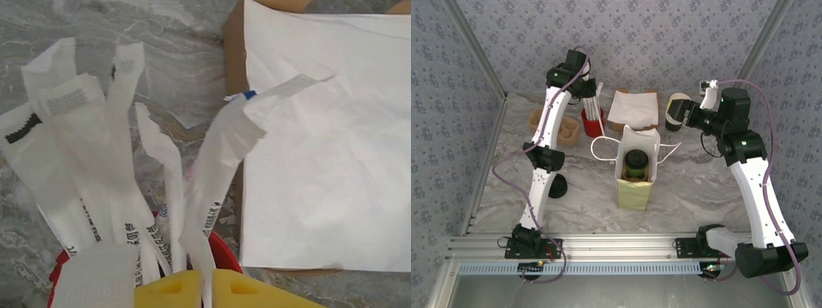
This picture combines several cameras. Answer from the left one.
Sideways adjustment for the brown tray located at column 231, row 52? Tell me briefly.
0.021 m right.
How far forward of the tool tip is the brown tray located at column 231, row 52, along the tool axis? Tell me briefly.
The brown tray located at column 231, row 52 is 0.244 m ahead.
